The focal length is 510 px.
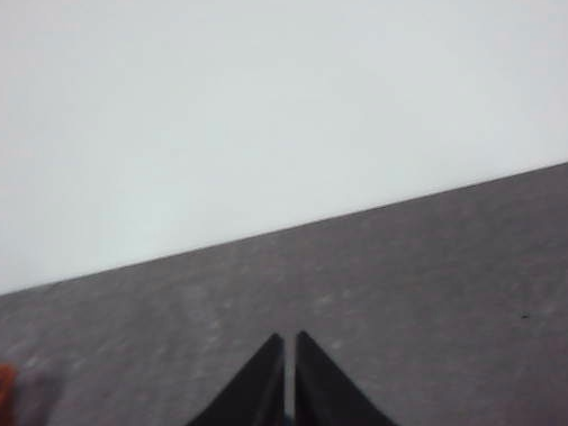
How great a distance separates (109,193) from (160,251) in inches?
4.77

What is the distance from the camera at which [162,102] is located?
0.722 metres

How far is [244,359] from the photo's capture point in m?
0.559

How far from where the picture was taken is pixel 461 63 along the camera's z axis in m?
0.673

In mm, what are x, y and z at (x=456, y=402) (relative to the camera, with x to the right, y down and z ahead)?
(148, 164, 433)

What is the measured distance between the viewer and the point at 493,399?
1.395ft

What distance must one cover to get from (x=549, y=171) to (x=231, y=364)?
51.1 cm

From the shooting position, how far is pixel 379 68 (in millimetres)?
682

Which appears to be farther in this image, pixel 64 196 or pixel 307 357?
pixel 64 196

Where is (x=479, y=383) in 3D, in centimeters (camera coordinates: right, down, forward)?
(17.2, 15.1, 44.3)

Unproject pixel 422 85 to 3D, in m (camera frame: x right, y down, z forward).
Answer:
(0.186, -0.171, 0.688)

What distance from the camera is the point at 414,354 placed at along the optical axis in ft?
1.621

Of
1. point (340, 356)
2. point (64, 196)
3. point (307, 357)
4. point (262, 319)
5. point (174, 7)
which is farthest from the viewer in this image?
point (64, 196)

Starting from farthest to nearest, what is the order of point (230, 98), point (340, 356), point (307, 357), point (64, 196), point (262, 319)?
point (64, 196) → point (230, 98) → point (262, 319) → point (340, 356) → point (307, 357)

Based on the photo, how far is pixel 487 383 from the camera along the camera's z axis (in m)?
0.441

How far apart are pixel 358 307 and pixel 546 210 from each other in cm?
27.4

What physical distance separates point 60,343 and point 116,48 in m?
0.409

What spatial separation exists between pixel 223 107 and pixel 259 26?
119 mm

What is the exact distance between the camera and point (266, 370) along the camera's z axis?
100mm

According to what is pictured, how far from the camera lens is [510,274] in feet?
1.820

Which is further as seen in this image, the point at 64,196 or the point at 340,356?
the point at 64,196

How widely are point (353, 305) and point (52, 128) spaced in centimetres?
50.7
